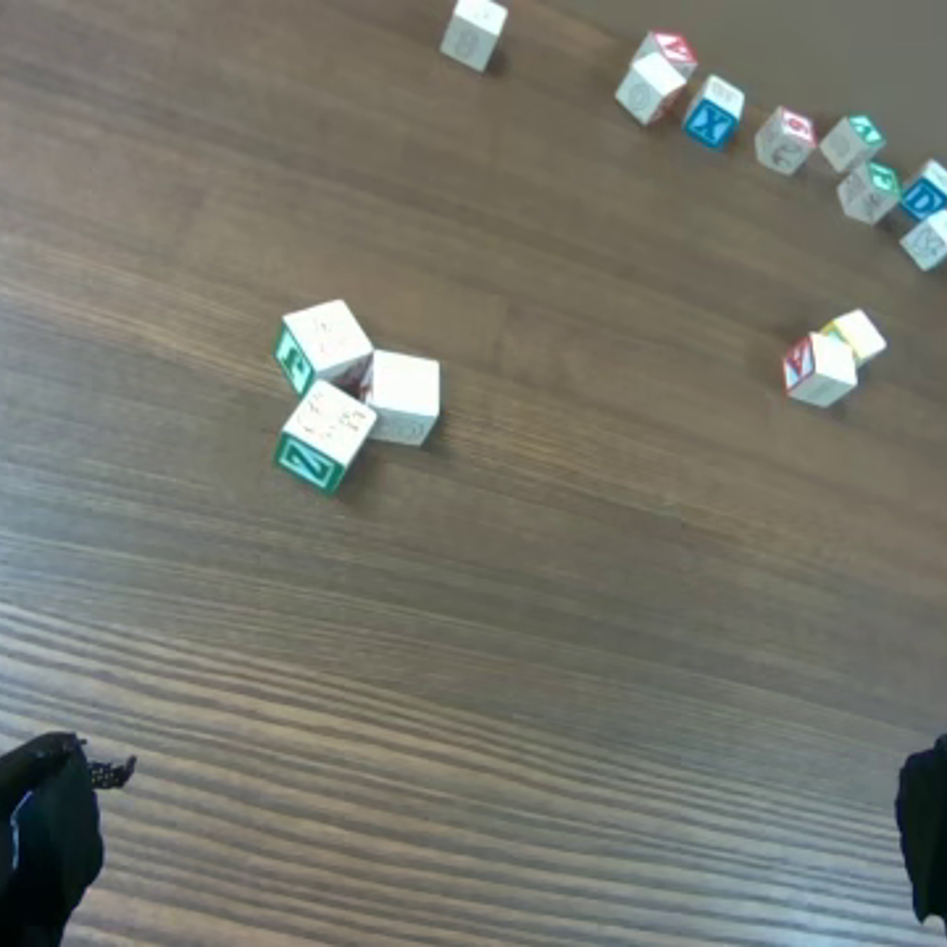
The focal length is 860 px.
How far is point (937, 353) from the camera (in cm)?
60.0
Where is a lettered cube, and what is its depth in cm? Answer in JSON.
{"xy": [403, 380], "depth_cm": 37.7}
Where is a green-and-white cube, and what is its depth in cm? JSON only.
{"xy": [856, 140], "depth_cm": 63.3}
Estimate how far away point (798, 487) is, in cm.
48.8
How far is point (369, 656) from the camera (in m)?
0.348
